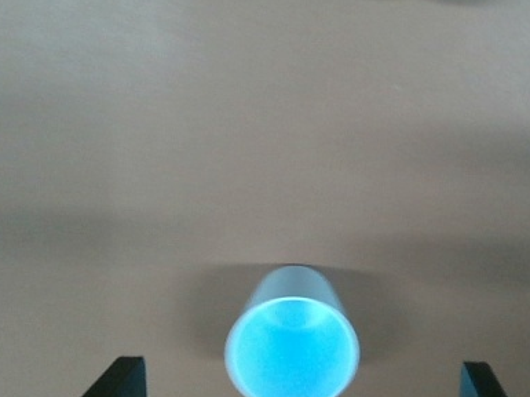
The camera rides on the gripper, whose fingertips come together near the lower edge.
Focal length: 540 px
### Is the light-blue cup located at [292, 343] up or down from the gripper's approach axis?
Down.

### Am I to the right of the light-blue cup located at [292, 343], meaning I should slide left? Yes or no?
yes

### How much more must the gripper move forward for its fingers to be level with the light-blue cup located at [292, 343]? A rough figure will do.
About 21 centimeters.

